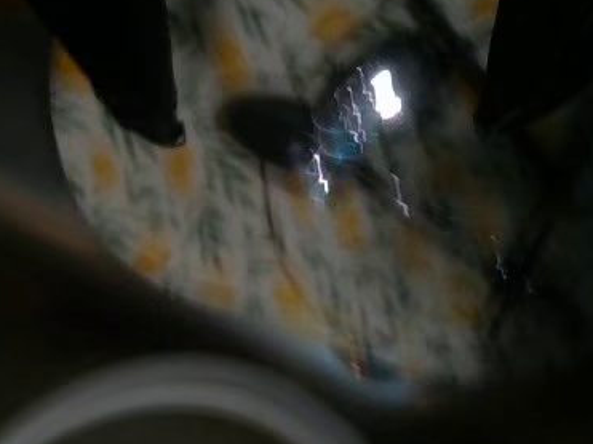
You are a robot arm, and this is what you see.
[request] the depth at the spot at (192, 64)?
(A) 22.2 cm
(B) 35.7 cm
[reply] (A)
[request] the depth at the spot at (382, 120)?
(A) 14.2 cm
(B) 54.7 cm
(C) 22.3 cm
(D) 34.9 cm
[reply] (C)
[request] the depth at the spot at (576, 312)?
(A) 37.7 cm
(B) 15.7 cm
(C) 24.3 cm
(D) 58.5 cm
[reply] (C)
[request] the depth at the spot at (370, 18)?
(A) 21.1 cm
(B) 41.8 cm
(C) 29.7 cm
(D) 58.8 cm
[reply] (A)
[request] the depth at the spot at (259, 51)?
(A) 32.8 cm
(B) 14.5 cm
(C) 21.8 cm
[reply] (C)
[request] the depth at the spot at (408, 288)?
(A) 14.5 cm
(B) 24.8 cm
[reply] (B)
